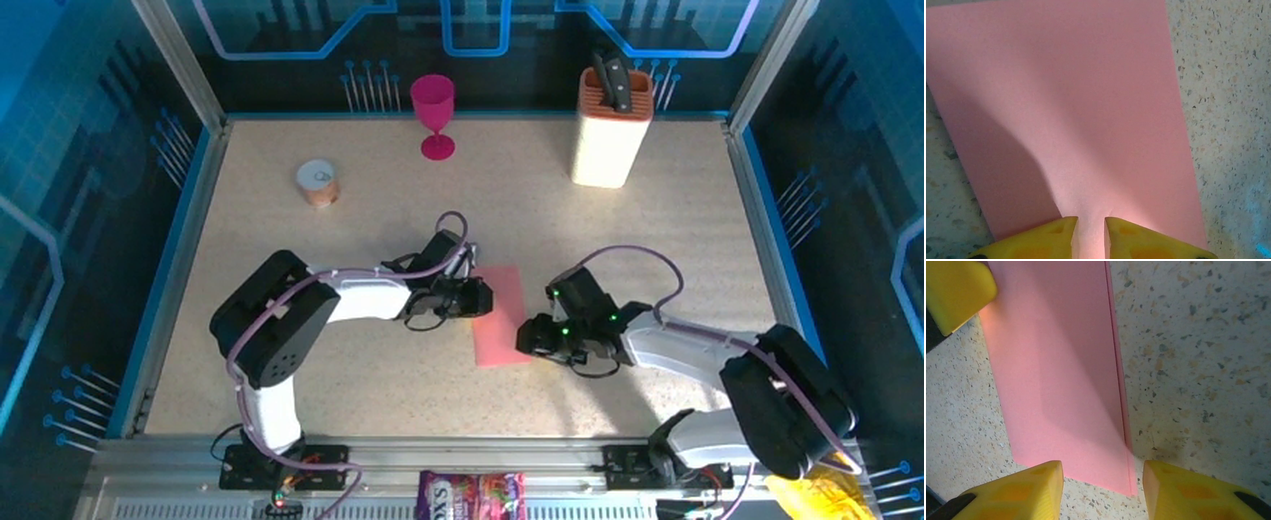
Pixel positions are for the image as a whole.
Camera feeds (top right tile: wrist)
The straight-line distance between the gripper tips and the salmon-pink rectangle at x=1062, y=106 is 4.6 centimetres.
